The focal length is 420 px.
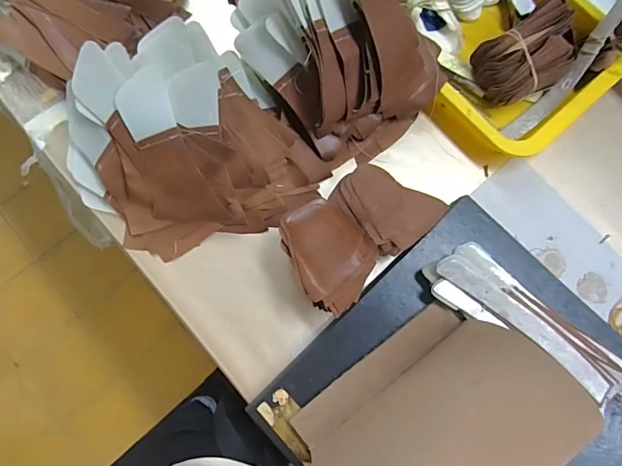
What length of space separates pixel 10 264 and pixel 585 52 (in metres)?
1.504

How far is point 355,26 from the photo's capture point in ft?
1.291

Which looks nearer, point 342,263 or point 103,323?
point 342,263

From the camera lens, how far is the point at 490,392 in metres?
0.276

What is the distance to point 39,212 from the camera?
1301mm

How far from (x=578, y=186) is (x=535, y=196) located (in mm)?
57

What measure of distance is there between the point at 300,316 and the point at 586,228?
31.7cm

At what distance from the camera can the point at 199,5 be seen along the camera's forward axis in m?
0.522

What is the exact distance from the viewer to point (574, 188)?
45.9 centimetres

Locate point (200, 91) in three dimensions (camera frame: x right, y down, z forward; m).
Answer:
(-0.103, -0.132, 0.404)

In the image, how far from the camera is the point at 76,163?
17.56 inches

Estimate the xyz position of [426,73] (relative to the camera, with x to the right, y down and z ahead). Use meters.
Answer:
(0.119, -0.163, 0.438)

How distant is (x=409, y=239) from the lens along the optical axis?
380 millimetres

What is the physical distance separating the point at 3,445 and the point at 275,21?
1475 millimetres

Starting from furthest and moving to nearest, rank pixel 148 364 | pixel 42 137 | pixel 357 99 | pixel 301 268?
pixel 148 364 → pixel 42 137 → pixel 357 99 → pixel 301 268

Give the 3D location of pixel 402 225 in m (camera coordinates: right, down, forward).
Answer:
(0.082, -0.007, 0.380)

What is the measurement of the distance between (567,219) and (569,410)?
0.245m

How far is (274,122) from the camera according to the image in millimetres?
440

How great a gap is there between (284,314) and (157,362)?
81.8cm

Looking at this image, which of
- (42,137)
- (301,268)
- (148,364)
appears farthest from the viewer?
(148,364)

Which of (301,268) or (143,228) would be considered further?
(143,228)

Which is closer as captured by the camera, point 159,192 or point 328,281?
point 328,281

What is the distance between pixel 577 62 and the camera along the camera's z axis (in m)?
0.452
